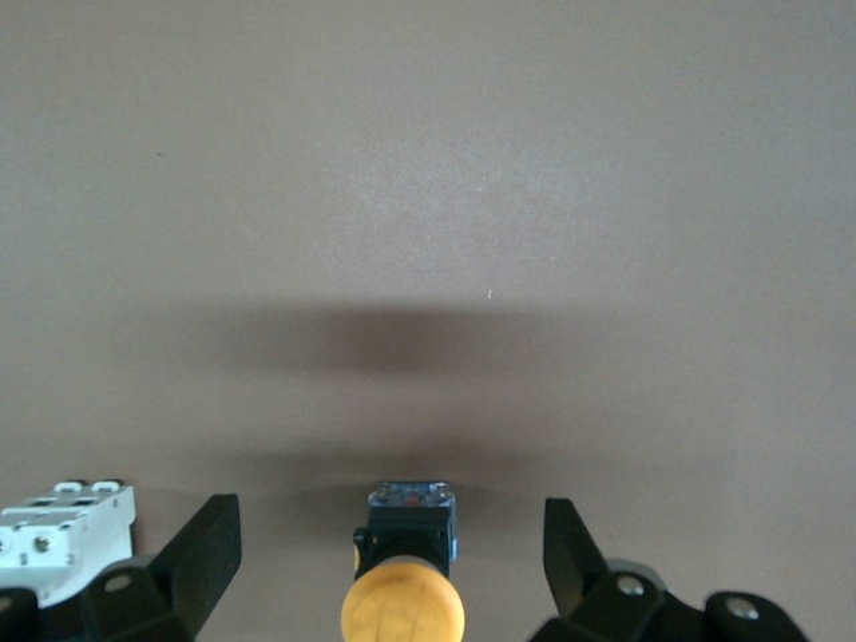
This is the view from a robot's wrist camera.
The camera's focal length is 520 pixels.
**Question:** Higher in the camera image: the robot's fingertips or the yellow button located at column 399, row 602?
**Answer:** The robot's fingertips

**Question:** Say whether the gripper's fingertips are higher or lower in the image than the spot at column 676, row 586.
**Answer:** Higher

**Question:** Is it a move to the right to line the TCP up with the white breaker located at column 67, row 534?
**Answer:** Nope

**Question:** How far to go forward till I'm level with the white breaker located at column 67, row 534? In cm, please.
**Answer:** Around 3.0 centimeters

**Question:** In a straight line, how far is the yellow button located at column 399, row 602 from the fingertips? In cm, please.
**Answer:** Around 2.7 centimeters

